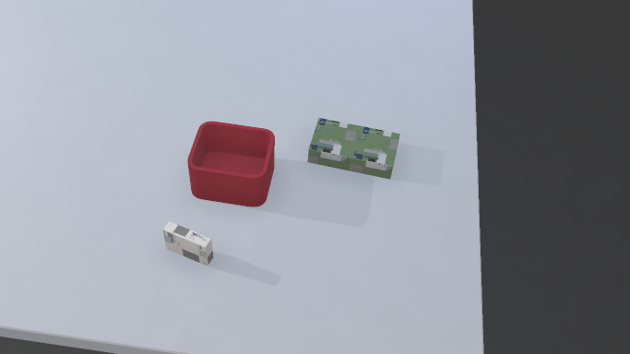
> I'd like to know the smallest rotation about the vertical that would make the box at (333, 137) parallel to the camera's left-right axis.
Approx. 13 deg.
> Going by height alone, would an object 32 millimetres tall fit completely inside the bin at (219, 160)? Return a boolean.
True
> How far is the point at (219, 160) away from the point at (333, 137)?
Approx. 181 millimetres.
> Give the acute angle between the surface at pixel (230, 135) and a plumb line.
Approx. 0 deg.
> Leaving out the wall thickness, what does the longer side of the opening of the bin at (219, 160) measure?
Approx. 103 millimetres.
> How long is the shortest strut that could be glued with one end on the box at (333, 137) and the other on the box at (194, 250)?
Approx. 226 millimetres.
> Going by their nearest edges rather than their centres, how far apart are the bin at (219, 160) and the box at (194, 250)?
Approx. 83 millimetres.
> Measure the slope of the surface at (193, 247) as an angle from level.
Approx. 89 deg.
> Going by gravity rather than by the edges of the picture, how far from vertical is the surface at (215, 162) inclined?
Approx. 90 deg.
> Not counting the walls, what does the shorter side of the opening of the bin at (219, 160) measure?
Approx. 88 millimetres.
